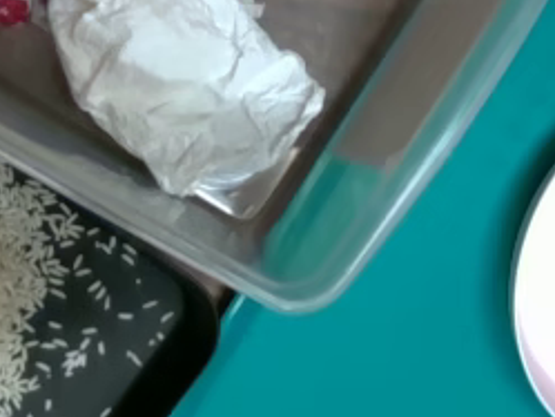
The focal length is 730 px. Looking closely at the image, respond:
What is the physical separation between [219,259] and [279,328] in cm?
11.2

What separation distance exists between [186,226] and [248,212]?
63 mm

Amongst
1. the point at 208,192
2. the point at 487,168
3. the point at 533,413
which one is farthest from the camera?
the point at 533,413

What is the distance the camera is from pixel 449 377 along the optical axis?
0.352 m

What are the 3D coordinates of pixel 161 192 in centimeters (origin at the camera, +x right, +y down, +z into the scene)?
(-4.6, -0.6, 28.6)

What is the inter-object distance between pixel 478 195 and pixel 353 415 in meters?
0.120

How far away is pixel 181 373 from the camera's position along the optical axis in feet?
1.011

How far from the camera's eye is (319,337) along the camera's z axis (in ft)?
1.095

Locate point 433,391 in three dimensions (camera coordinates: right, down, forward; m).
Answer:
(0.076, 0.090, 0.351)

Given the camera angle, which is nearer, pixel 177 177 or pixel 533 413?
pixel 177 177

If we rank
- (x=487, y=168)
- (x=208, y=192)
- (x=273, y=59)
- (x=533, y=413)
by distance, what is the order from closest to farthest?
(x=273, y=59) < (x=208, y=192) < (x=487, y=168) < (x=533, y=413)

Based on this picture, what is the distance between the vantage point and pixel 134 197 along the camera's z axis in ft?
0.796

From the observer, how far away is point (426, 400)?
35.1cm

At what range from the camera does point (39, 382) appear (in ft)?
1.009

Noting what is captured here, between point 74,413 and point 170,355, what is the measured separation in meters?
0.051

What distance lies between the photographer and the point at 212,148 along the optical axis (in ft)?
0.891

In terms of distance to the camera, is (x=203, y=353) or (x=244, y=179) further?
(x=203, y=353)

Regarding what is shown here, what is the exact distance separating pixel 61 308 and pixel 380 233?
0.151 m

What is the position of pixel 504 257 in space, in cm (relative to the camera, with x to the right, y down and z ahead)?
(10.8, 2.4, 34.9)

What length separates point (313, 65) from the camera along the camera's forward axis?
0.316m

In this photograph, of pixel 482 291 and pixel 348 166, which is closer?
pixel 348 166

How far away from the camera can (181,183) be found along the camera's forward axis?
28.1cm

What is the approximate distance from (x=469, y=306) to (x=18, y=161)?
22.5 cm
